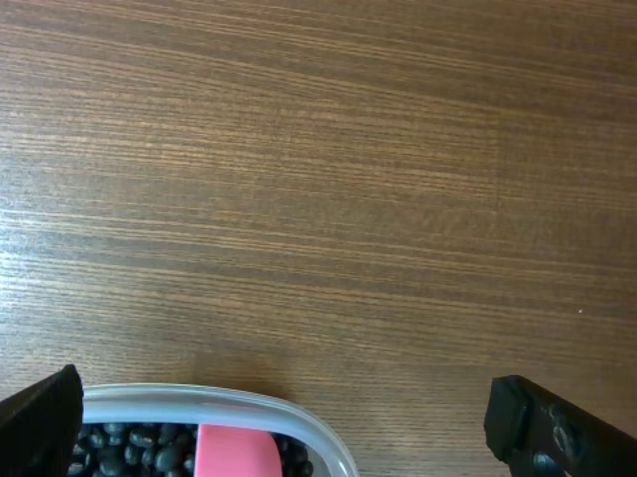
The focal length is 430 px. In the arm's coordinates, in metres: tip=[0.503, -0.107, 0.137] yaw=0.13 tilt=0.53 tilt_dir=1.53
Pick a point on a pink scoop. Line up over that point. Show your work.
Pink scoop: at (235, 451)
Going straight down, the gripper lands at: (266, 323)
Gap right in the image ≈ -0.015 m
Gap up in the image ≈ -0.044 m
Image right, in the arm's axes = (cos(yaw), sin(yaw)) = (cos(0.13), sin(0.13)) = (0.992, 0.130)
Image up, in the arm's axes = (-sin(yaw), cos(yaw)) = (-0.130, 0.992)
Move = gap right · image right + gap up · image up = -0.015 · (0.992, 0.130) + (-0.044) · (-0.130, 0.992) = (-0.009, -0.046) m
New position = tip + move = (0.503, -0.107) + (-0.009, -0.046) = (0.494, -0.153) m
Distance to move = √((-0.009)² + (-0.046)²) = 0.047 m
Lined up before moving (within 0.02 m)? 0.047 ≥ 0.02, so no
